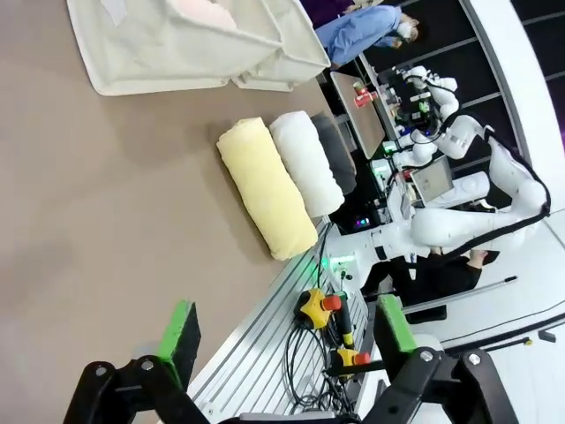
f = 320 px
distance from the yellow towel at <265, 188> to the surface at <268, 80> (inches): 11.7
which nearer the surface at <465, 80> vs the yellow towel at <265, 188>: yellow towel at <265, 188>
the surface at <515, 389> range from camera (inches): 64.7
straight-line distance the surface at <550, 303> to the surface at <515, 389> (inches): 37.3
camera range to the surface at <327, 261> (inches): 38.8
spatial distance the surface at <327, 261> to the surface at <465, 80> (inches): 159.2
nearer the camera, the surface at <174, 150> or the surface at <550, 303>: surface at <174, 150>
